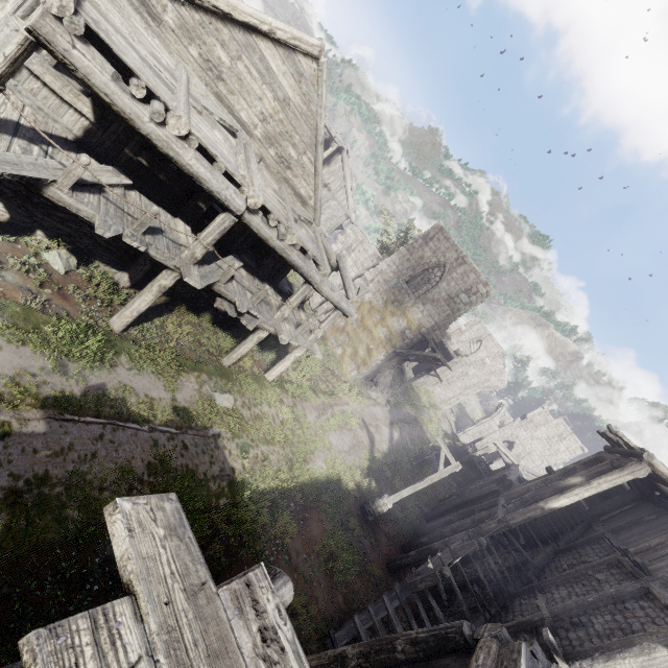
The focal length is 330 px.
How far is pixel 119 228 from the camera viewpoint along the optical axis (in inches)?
291

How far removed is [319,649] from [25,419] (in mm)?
8913

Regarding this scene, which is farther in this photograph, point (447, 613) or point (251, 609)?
point (447, 613)

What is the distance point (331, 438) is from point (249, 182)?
39.8 ft

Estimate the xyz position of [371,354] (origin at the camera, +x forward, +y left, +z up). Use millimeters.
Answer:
(23359, -2591, -1423)

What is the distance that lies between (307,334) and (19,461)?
10.1 meters

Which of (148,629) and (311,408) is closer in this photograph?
(148,629)

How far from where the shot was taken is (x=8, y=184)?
26.0 ft

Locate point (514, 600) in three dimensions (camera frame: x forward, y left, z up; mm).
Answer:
(11547, -6224, -9219)

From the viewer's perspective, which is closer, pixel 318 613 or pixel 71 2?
pixel 71 2

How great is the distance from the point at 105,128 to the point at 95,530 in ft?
29.0

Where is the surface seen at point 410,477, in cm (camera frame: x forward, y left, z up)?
(2269, -521, -975)

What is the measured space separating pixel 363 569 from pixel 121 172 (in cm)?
1514

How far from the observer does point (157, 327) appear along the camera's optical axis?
11047mm

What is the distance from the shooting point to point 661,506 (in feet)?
42.8

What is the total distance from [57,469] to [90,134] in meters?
7.50

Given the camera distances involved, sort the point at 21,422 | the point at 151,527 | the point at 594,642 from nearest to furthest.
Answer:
the point at 151,527, the point at 21,422, the point at 594,642

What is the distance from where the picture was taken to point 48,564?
543 centimetres

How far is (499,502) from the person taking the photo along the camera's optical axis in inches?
615

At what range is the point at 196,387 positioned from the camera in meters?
10.6

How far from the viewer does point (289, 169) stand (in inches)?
434

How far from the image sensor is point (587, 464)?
15594 millimetres

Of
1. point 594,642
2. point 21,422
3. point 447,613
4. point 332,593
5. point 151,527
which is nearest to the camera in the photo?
point 151,527
